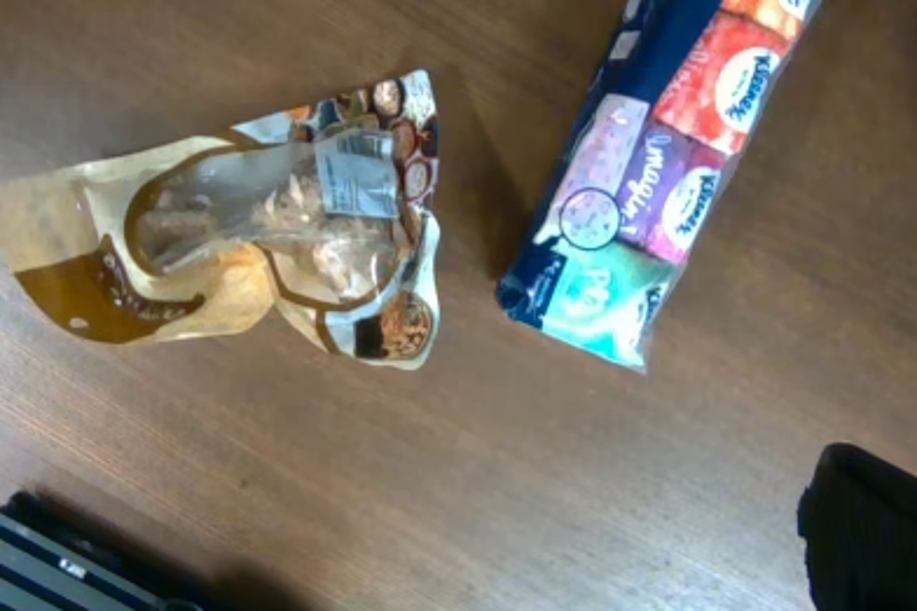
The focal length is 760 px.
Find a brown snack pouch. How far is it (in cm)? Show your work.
Pixel: (258, 216)
Opposite edges: (49, 317), (431, 215)
Apparent size = sqrt((431 - 49)**2 + (317 - 215)**2) = 395 px
Real size ~ 17.7 cm
Distance from the camera = focal length * real size / apparent size = 760 * 17.7 / 395 = 34.1 cm
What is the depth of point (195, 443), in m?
0.410
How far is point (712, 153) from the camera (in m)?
0.328
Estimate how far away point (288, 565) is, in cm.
41.9
